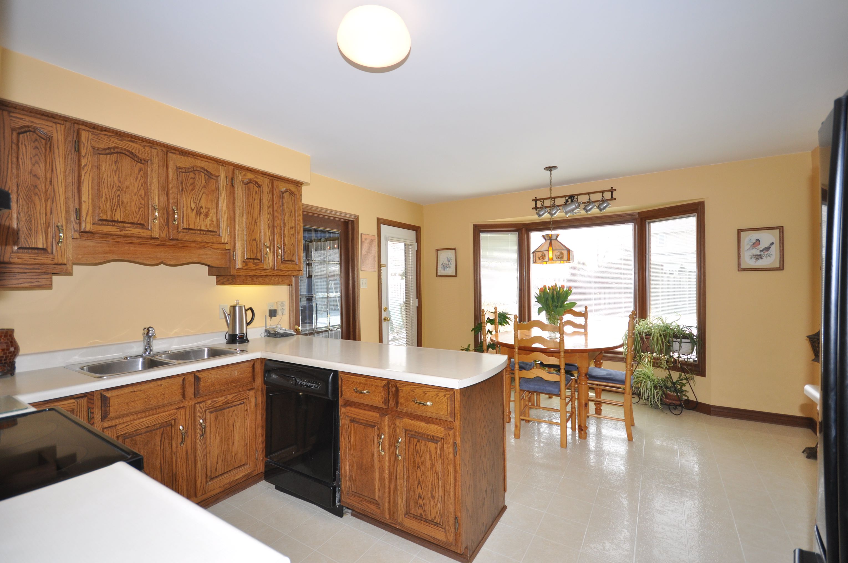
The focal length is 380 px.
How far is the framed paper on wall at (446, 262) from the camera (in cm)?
527.0
